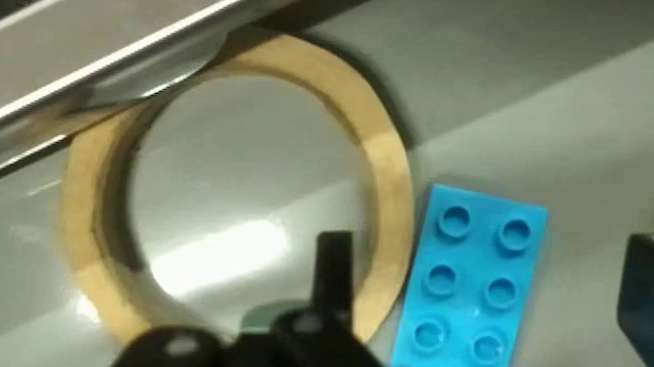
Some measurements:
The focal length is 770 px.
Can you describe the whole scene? A tan ring that looks like a roll of tape lies beside a bright blue toy block with studs on top. A shiny metallic edge crosses the upper left corner, and dark parts, likely belonging to the gripper, show at the bottom and right. Everything is seen against a smooth grey surface with patches of light and shadow.
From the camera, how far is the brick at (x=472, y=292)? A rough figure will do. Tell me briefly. It's roughly 25 centimeters from the lens.
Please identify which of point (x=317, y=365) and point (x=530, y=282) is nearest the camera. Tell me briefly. It's point (x=317, y=365).
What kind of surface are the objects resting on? They are on a smooth, shiny grey surface that reflects the light.
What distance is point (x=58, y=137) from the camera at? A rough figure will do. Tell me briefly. The depth is 26 centimeters.
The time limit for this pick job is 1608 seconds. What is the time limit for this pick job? The time limit is 1608 seconds.
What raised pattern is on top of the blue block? Rows of round, hollow studs
